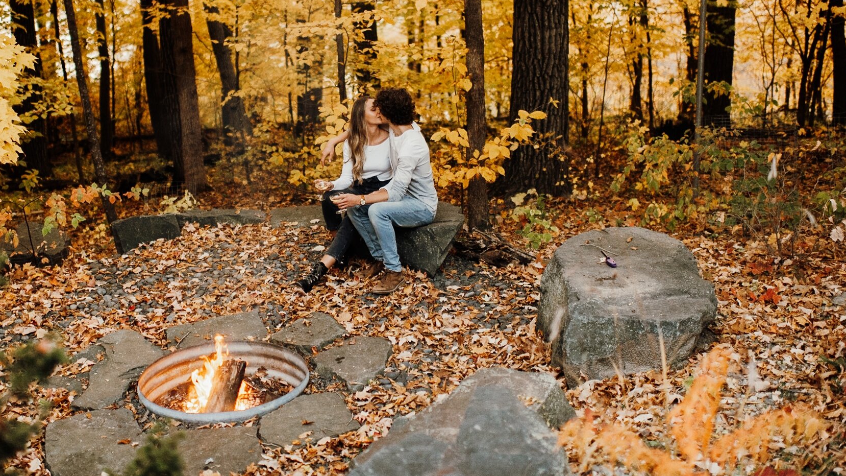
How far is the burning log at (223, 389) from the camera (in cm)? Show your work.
Edges: (233, 359), (218, 412)
True size ≈ 36.3 cm
Size in pixels = √((233 - 218)² + (412 - 359)²) = 55 px
Focal length ≈ 650 px
Depth = focal length × true size / size in pixels = 650 × 36.3 / 55 = 429.0 cm
